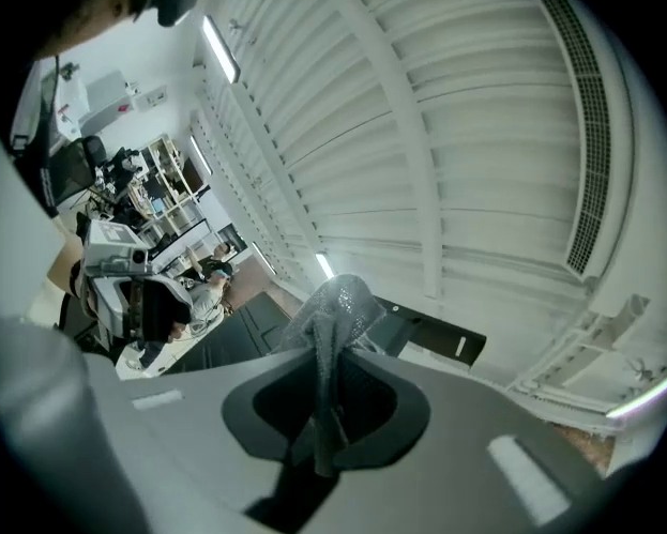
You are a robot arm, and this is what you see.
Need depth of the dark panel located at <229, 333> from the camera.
About 48.9cm from the camera.

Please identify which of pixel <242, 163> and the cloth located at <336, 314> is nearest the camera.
Going with the cloth located at <336, 314>.

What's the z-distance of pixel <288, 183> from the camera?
Close to 202.5cm.

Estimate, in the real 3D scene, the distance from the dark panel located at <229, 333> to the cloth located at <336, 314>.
Just about 57.1cm.

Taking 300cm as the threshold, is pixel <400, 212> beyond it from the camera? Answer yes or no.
no

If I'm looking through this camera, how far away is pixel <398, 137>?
Around 90.2cm.

